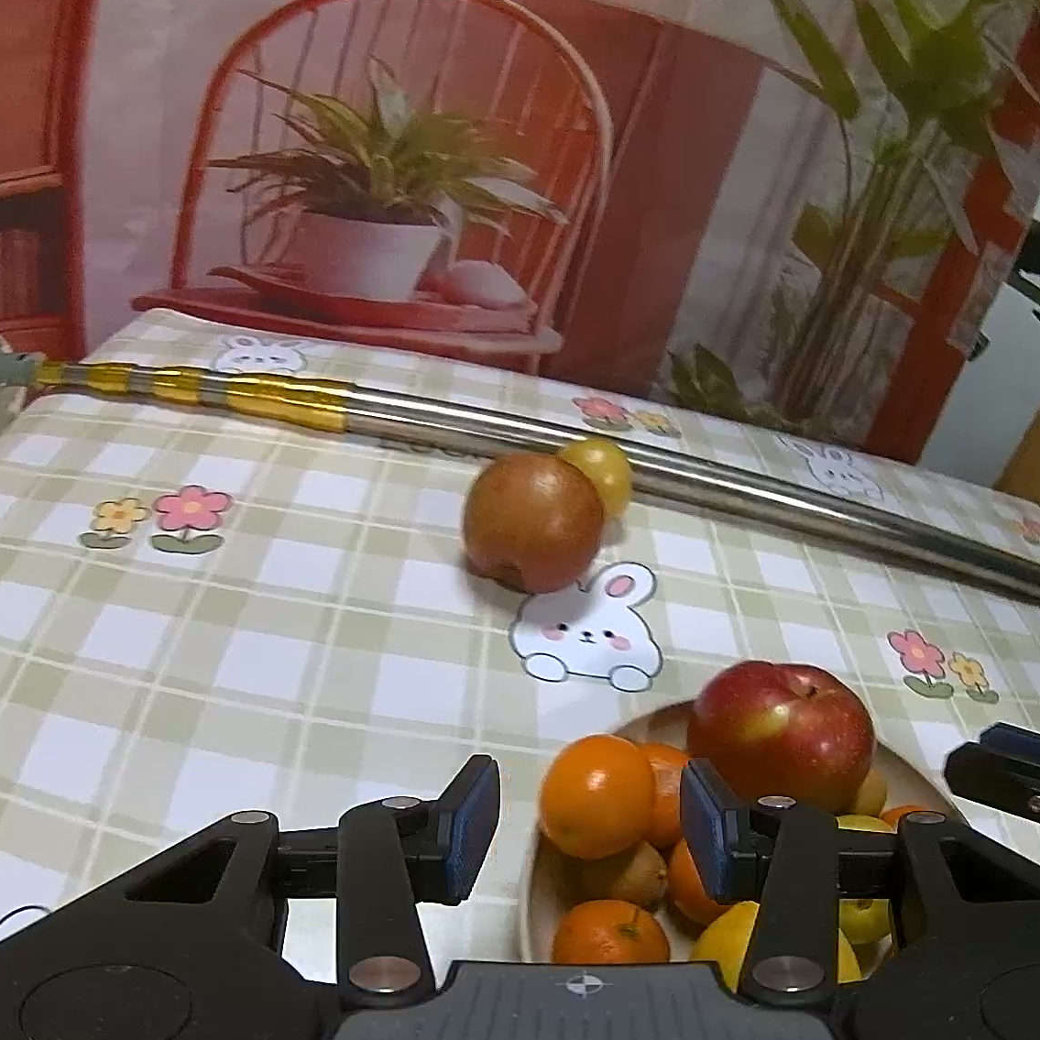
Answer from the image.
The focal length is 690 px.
In three-dimensional space, how far apart are the orange at (596, 793) and the brown-red apple at (780, 728)?
a) 1.3 inches
b) 2.8 inches
b
Can you estimate how wide the orange at (596, 793) actually is?
a) 0.7 inches
b) 1.3 inches
c) 0.3 inches
b
Distance from camera: which is greater, the orange at (596, 793) or the brown-red apple?
a) the orange
b) the brown-red apple
b
the depth at the yellow-green fruit at (611, 459)?
a) 14.0 inches
b) 6.4 inches
a
